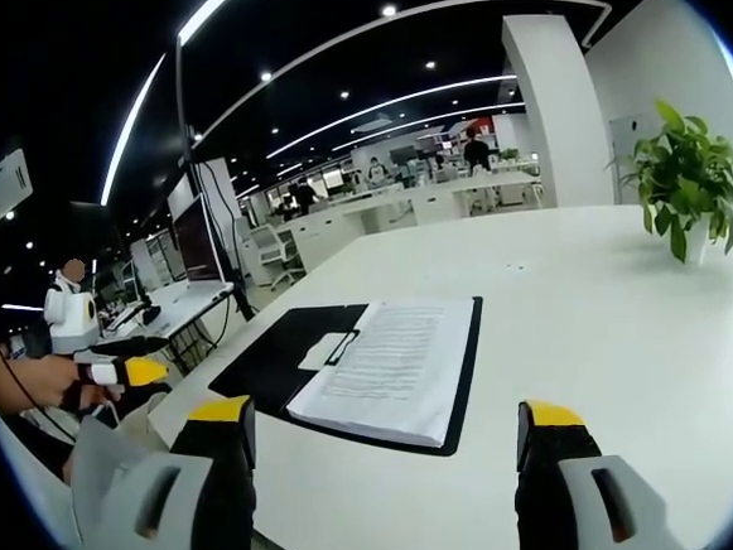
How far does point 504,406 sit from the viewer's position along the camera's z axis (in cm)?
24.0

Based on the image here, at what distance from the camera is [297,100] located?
366.2cm

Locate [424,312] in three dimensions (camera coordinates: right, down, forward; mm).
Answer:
(102, 66, 460)

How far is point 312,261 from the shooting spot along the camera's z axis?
9.833ft

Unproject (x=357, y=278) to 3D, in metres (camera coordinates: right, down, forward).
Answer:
(-0.026, 0.009, 0.772)

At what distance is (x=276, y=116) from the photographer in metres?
3.915

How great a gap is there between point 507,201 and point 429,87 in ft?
8.579

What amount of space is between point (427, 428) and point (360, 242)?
1.003m

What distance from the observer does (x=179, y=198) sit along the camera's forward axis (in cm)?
372.2

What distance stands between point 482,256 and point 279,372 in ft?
1.794

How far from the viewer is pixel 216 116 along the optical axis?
282.6 centimetres

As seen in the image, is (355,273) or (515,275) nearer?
(515,275)

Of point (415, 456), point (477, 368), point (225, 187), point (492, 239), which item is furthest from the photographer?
point (225, 187)

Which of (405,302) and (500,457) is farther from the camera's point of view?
(405,302)

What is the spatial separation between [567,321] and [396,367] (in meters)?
0.272

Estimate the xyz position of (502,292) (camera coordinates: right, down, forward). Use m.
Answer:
(0.257, 0.030, 0.457)

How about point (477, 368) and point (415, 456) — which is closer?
point (415, 456)

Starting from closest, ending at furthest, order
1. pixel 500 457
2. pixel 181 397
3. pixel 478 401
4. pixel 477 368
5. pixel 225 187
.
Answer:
pixel 500 457 → pixel 478 401 → pixel 477 368 → pixel 181 397 → pixel 225 187

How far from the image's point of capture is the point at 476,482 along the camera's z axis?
0.563 ft

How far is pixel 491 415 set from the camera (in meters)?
0.237

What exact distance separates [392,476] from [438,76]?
5532mm

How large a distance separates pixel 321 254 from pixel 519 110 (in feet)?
19.466

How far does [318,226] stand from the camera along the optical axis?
2.827 m
